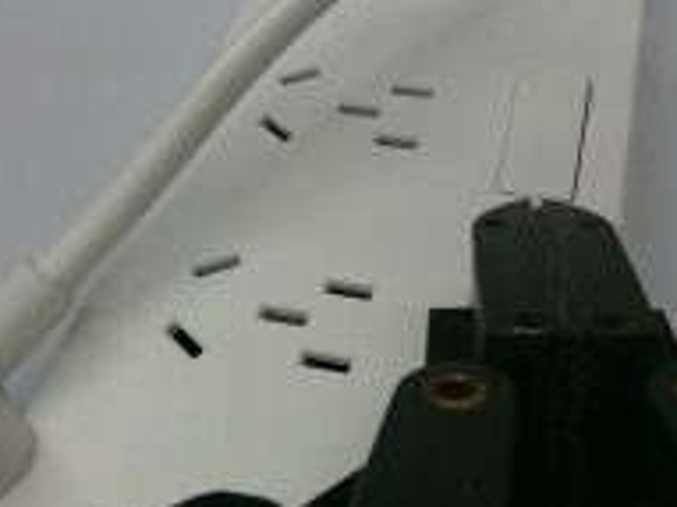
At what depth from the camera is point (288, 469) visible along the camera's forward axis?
0.372 feet

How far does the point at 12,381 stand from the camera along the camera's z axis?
0.145 metres

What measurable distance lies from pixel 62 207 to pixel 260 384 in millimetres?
81

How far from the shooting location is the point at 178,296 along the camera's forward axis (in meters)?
0.132

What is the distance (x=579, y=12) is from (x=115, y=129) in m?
0.109

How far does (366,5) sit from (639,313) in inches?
4.25

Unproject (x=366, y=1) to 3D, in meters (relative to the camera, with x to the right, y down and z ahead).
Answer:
(0.006, -0.054, 0.163)

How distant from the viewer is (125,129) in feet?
0.620

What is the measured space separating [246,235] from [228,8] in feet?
0.309

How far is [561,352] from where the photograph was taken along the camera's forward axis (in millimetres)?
74

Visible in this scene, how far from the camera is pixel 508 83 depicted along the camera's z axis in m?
0.144

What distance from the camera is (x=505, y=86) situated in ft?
0.473

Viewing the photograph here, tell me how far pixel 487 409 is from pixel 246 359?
6.2 centimetres

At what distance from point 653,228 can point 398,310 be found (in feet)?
0.206

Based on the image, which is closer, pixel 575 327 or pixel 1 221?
pixel 575 327

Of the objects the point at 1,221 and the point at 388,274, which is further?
the point at 1,221

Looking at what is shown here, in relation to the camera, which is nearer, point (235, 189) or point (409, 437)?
point (409, 437)

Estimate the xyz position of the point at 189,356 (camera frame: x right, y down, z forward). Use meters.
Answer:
(-0.022, 0.016, 0.126)

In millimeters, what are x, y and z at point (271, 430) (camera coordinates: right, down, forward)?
(-9, 26, 117)

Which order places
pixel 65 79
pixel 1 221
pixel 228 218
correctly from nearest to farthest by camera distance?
pixel 228 218, pixel 1 221, pixel 65 79

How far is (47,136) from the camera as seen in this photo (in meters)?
0.192

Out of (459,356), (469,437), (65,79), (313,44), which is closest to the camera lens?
(469,437)

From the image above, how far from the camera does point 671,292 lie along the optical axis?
14.2 centimetres
